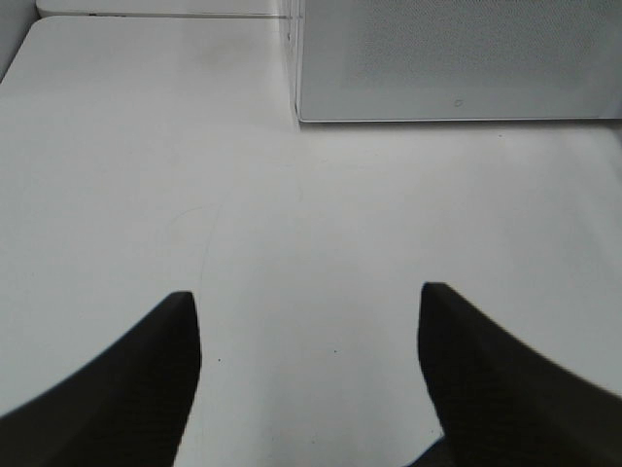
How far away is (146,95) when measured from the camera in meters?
0.574

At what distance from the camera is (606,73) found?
19.56 inches

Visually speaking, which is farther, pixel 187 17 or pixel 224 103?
pixel 187 17

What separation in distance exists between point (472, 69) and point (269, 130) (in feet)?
0.723

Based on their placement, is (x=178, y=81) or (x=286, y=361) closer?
(x=286, y=361)

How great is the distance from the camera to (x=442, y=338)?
10.4cm

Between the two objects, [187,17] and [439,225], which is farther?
[187,17]

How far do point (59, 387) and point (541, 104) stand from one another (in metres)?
0.550

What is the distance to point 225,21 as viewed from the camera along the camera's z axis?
2.242ft

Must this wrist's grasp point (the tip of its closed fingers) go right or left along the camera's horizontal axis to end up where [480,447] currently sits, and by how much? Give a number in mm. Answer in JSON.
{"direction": "right", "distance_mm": 31}

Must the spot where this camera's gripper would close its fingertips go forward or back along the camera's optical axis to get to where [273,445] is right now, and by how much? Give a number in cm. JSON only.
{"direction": "forward", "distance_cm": 20.8}

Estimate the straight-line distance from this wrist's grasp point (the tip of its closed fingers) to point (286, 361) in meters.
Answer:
0.260

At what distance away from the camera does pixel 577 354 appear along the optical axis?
1.220 feet

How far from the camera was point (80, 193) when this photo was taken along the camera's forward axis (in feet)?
1.558

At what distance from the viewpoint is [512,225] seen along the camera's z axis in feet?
1.484

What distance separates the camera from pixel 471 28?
449 mm

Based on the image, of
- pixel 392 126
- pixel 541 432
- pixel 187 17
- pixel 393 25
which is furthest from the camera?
pixel 187 17

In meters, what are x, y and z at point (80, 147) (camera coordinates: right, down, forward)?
(-0.245, -0.069, 0.517)

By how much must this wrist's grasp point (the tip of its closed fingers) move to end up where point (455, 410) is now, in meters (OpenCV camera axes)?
(0.030, 0.009, -0.022)

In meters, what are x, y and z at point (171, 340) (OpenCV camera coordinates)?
(-0.028, 0.026, 0.099)

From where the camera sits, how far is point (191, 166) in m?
0.499

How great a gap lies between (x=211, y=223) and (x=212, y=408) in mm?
170

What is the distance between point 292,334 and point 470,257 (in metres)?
0.174

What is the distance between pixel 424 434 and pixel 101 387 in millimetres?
307

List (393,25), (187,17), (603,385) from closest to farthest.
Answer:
1. (603,385)
2. (393,25)
3. (187,17)

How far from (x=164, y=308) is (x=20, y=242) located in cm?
40.1

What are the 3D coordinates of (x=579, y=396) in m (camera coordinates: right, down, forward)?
(0.040, 0.027, 0.071)
